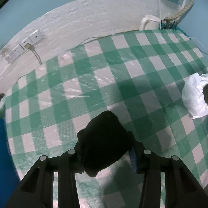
How long would a straight line from the spot at column 120, row 41 to the green checked tablecloth near column 93, row 76 be? No need to be exact. 103 mm
Looking at this photo, is the spot at column 93, row 39 farther from the camera than the green checked tablecloth near column 93, row 76? (yes/no) yes
The spot at column 120, row 41 is less than 300 mm from camera, true? (yes/no) yes
How far off is the spot at column 75, row 32 from whoever took this picture? No need to be exact. 546 mm
Please identify which of the spot at column 97, row 129 and the spot at column 55, row 123 is nearest the camera. the spot at column 97, row 129
